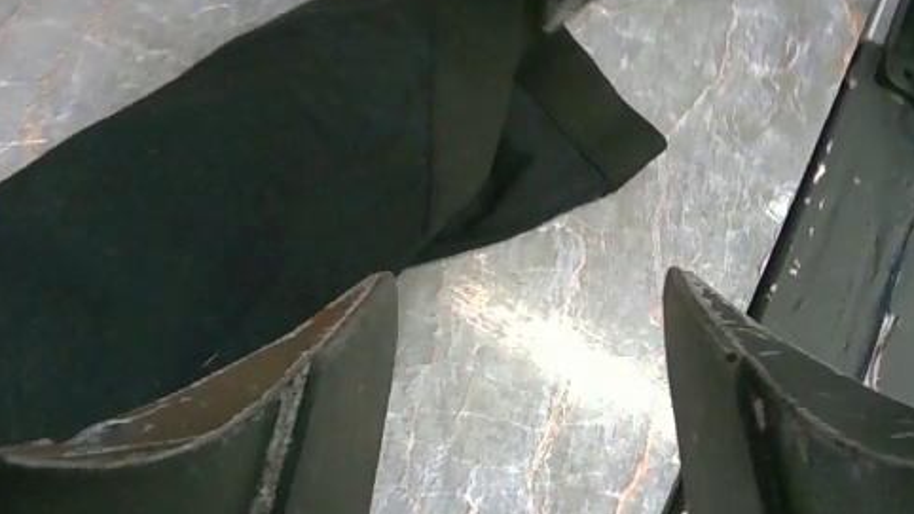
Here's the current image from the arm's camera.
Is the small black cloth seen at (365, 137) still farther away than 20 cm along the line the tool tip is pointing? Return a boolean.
False

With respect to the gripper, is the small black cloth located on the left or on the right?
Left.

